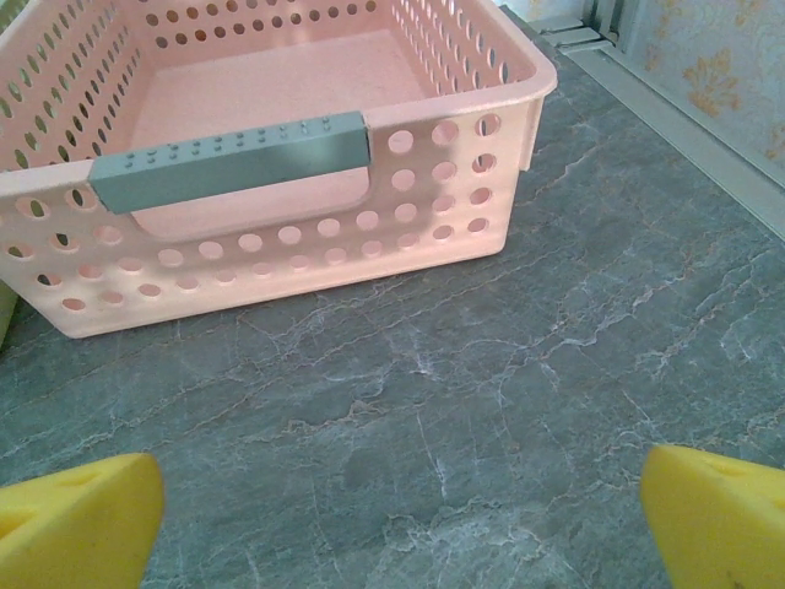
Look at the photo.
1. Point the gripper at the pink basket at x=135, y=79: going by the camera picture, up or down?
A: down
B: up
B
2. Say whether the arm needs to shift left or right to align with the pink basket.
A: left
B: right
A
3. How far forward until the jaws are level with the pink basket?
A: 66.7 centimetres
B: 29.4 centimetres
C: 100.5 centimetres
D: 44.3 centimetres
B
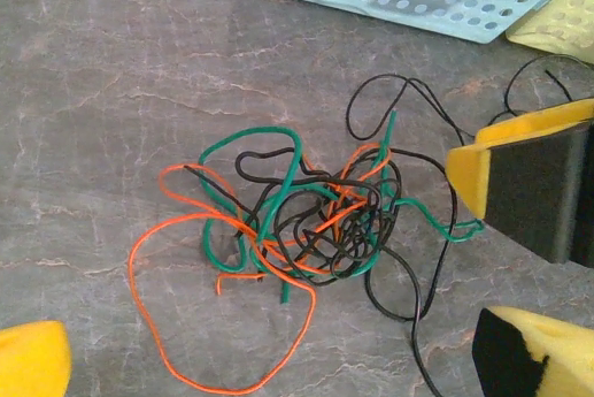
4. Point the gripper at the yellow-green basket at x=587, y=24: going by the camera picture, up or down?
A: up
B: down
A
5. Say whether the arm needs to shift left or right to align with the yellow-green basket.
A: right
B: left
A
6. How far forward until the jaws are level with the yellow-green basket?
A: 28.4 centimetres
B: 47.7 centimetres
A
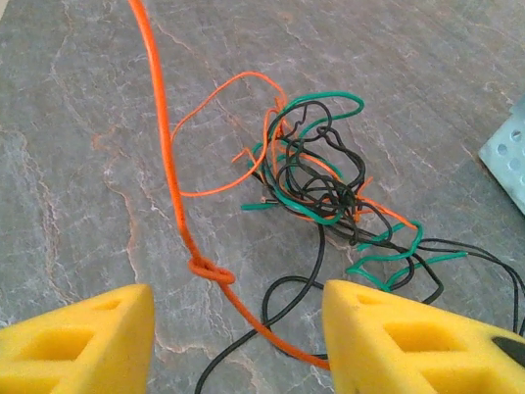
7. Say whether the arm needs to shift left or right to align with the pale blue perforated plastic basket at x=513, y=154.
A: left
B: right
B
8. How far forward until the jaws are level with the pale blue perforated plastic basket?
A: 18.7 centimetres
B: 26.7 centimetres
A
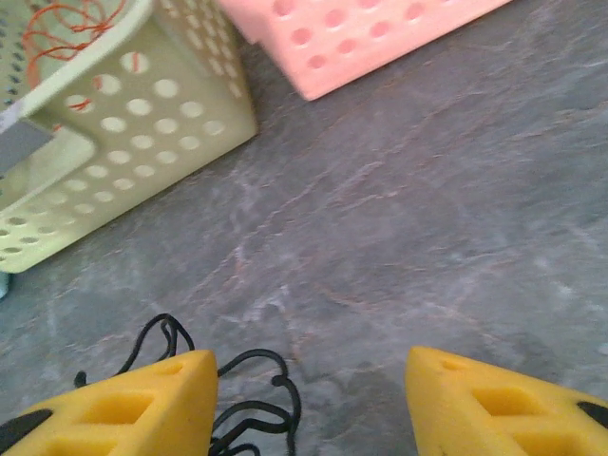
9. How far forward until the jaws are level with the pink basket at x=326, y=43?
A: 10.2 centimetres
B: 4.8 centimetres
A
